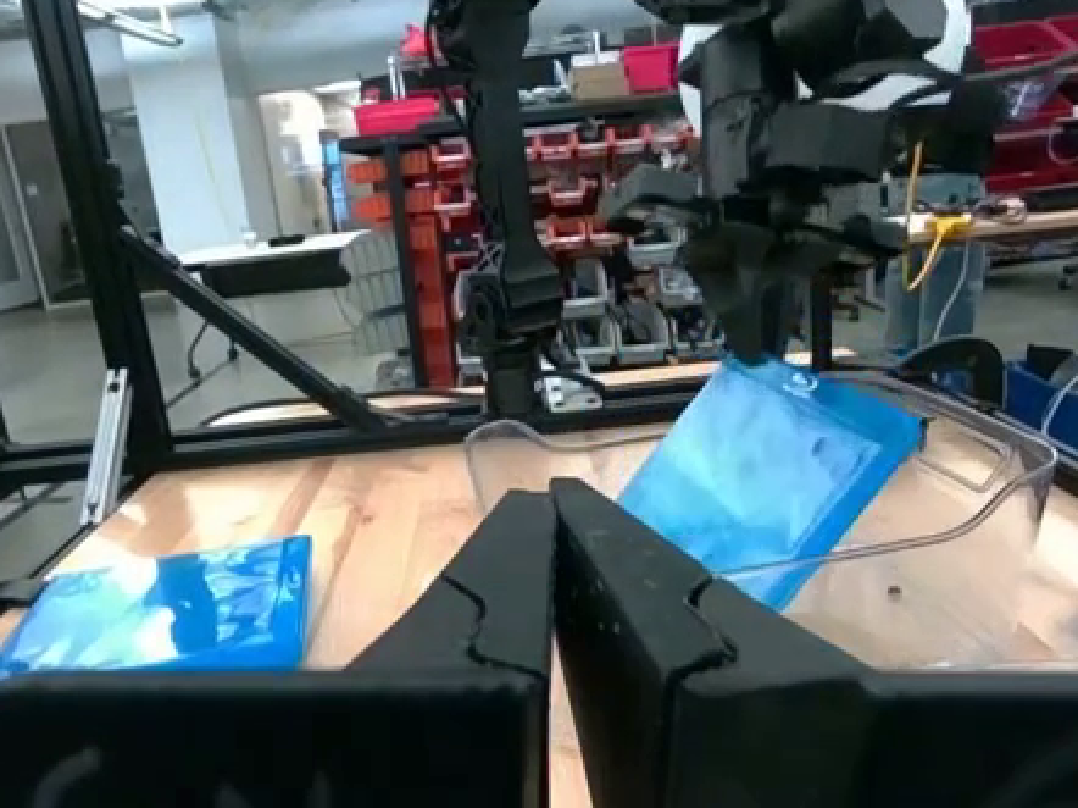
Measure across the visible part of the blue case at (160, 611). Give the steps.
Actual span ~ 17.1 cm
Edge pixels: (23, 621), (306, 602)
Span in the image = sqrt((306 - 23)**2 + (621 - 602)**2) = 284 px
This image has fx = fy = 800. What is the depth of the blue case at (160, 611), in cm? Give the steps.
Depth = focal length * actual span / span in the image = 800 * 17.1 / 284 = 48.2 cm
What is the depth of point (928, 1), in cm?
40.9
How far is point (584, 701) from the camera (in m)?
0.084
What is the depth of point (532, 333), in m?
0.732
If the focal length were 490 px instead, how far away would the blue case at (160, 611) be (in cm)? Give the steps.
Depth = focal length * actual span / span in the image = 490 * 17.1 / 284 = 29.5 cm
